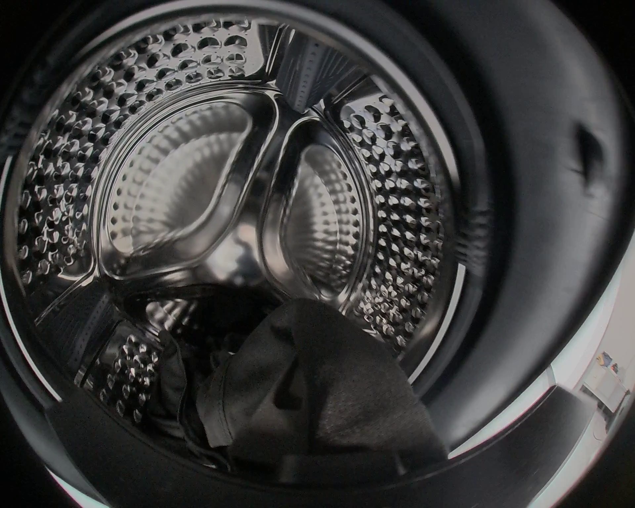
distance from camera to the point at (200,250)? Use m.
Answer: 0.209 meters
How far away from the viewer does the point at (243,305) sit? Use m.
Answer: 0.255 meters
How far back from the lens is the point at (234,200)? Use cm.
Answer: 20.8 centimeters
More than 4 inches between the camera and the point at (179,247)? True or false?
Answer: true
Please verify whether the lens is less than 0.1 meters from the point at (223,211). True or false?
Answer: false
